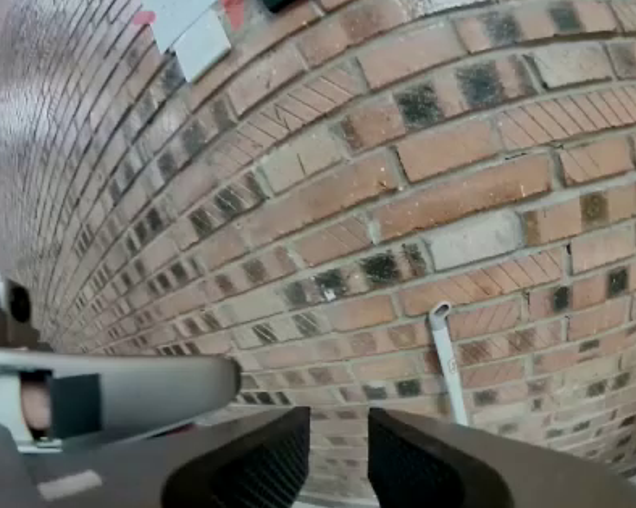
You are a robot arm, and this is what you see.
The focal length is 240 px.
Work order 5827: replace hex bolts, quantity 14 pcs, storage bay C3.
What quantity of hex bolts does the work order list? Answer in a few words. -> 14 pcs
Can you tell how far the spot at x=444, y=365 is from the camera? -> 32.1 centimeters
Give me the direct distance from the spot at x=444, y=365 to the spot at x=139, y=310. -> 75.7 centimeters
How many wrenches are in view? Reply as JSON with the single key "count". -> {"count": 1}
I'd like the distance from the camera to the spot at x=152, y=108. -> 37.9 centimeters
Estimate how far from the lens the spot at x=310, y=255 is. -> 36.6 centimeters
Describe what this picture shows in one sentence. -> A gripper with two dark ridged fingertips is held over a brick-patterned surface, with a silvery wrench-like tool lying to the right and pale objects at the top left.
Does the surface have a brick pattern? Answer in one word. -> Yes
